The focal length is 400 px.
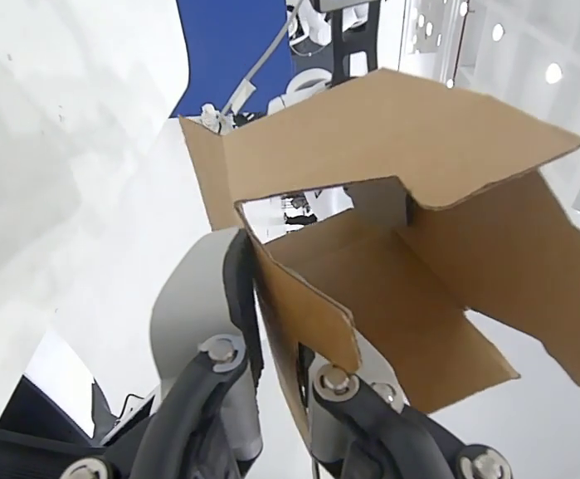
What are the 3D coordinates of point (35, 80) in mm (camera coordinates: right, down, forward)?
(-171, -107, 272)

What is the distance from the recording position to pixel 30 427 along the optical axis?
691 mm

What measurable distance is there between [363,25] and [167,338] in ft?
0.88

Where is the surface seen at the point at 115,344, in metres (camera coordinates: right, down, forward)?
(-0.745, 0.449, 1.662)

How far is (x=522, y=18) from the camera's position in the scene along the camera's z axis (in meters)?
6.20

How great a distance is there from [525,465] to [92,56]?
511 millimetres

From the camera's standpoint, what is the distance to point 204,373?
0.09m

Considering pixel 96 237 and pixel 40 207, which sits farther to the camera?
pixel 96 237

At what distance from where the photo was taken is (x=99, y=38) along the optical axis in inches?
14.18

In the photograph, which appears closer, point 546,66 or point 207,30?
point 207,30

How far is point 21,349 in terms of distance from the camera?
0.774 feet

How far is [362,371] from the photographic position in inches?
3.49

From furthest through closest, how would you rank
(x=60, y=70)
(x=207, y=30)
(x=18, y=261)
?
(x=207, y=30), (x=60, y=70), (x=18, y=261)

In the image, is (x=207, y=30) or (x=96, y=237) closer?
(x=96, y=237)

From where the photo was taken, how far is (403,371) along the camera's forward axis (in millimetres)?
152

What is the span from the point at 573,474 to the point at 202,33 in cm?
120.5

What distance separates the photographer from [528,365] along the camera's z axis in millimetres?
364

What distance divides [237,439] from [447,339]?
10.3 centimetres

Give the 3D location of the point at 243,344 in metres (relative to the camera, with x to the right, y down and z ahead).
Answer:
(-0.011, 0.025, 0.093)

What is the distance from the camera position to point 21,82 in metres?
0.26

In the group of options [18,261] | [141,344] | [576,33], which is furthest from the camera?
[576,33]

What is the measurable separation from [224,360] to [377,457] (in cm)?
3.8

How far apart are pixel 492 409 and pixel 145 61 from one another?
1.670 feet
